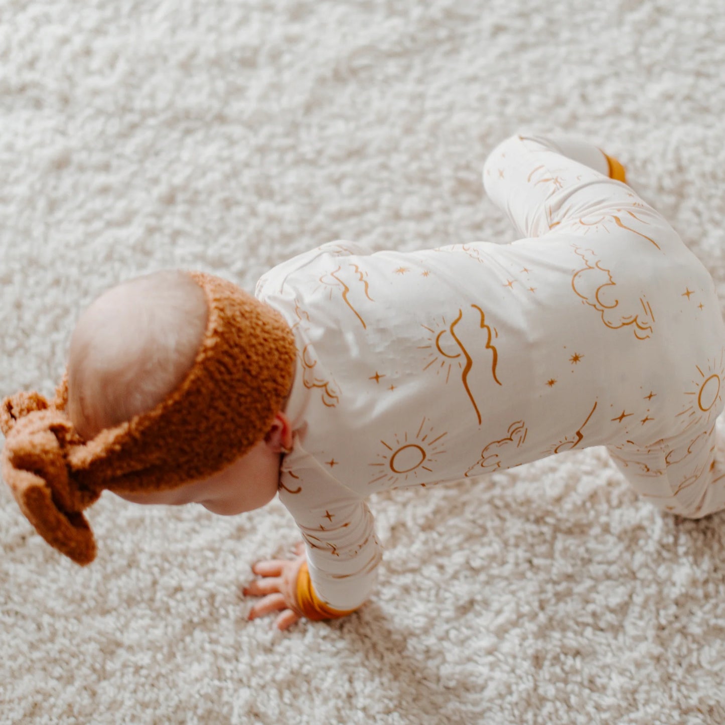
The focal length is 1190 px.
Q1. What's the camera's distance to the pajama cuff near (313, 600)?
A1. around 38.1 inches

